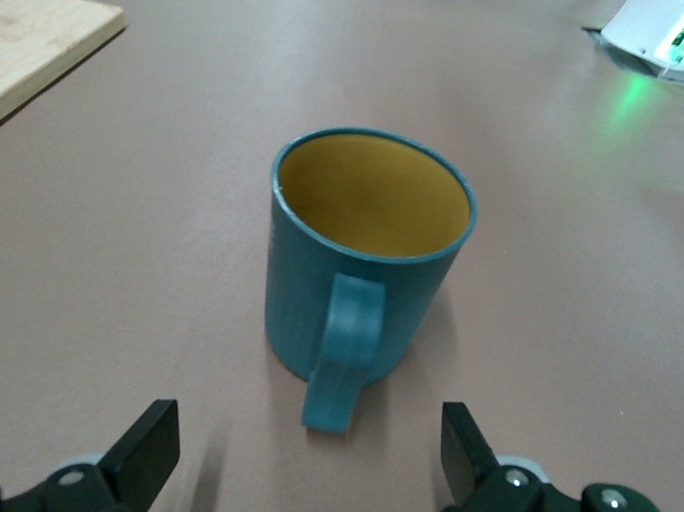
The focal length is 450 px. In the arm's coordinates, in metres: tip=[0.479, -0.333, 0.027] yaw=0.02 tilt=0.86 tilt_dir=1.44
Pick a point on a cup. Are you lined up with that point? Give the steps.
Cup: at (375, 213)
Where the gripper would land, going straight down: (311, 409)
Offset right in the picture ≈ 0.027 m
Offset up in the picture ≈ 0.093 m
Picture right, in the arm's axes = (cos(yaw), sin(yaw)) = (cos(0.02), sin(0.02)) = (1.000, 0.020)
Picture up, in the arm's axes = (-sin(yaw), cos(yaw)) = (-0.020, 1.000)
Move = offset right * picture right + offset up * picture up = 0.027 * (1.000, 0.020) + 0.093 * (-0.020, 1.000) = (0.025, 0.094) m
Goal = tip + move = (0.479, -0.333) + (0.025, 0.094) = (0.504, -0.239) m
Distance to move = sqrt(0.025^2 + 0.094^2) = 0.097 m
Lined up (within 0.02 m)? 0.097 >= 0.02, so no
